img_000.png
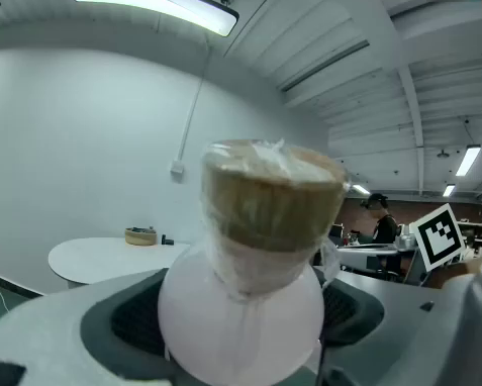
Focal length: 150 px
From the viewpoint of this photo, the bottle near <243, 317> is 5.8 centimeters away.
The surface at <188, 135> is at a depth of 115.1 centimeters.
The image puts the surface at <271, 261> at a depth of 6.1 centimeters.
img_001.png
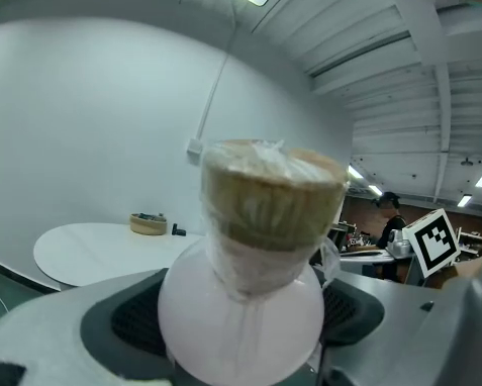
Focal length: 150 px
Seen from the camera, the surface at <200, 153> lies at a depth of 96.5 centimeters.
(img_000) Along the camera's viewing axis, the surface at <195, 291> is 6.4 centimeters out.
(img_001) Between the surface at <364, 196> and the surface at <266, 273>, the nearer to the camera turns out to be the surface at <266, 273>.
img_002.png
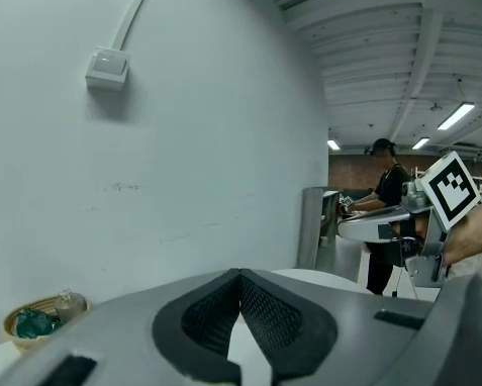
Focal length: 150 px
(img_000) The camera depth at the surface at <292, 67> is 129.3 centimeters.
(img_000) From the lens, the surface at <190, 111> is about 114.8 centimeters away.
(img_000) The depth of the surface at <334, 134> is 225.1 centimeters.
